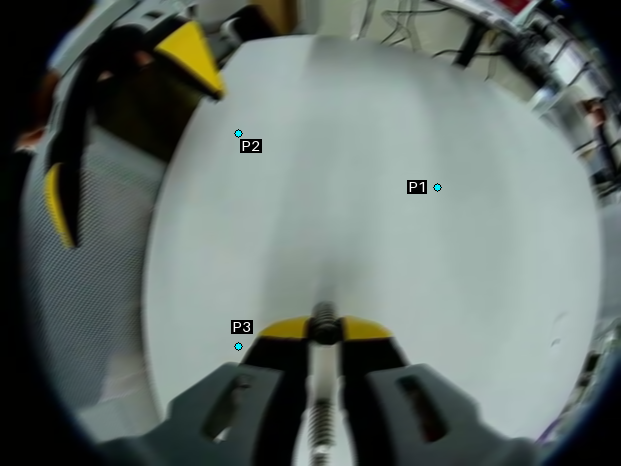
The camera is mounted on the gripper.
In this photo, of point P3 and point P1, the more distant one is point P1.
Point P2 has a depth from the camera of 7 inches.
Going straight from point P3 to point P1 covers 9 inches.
